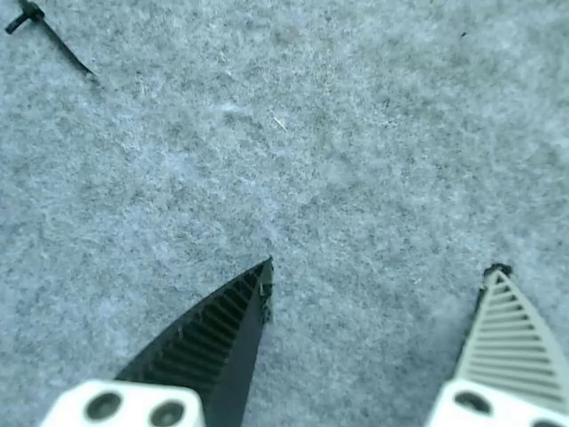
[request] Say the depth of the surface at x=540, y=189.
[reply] 12.7 cm
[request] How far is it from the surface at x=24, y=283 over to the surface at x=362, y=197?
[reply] 11.9 cm
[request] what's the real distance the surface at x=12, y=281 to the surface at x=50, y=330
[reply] 2.2 cm
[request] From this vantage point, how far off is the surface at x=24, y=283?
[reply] 13.9 cm
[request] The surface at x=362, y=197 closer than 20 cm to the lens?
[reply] Yep
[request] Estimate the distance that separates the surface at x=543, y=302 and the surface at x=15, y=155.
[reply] 18.3 cm
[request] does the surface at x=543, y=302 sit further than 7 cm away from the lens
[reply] Yep
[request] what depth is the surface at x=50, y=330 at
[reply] 13.8 cm
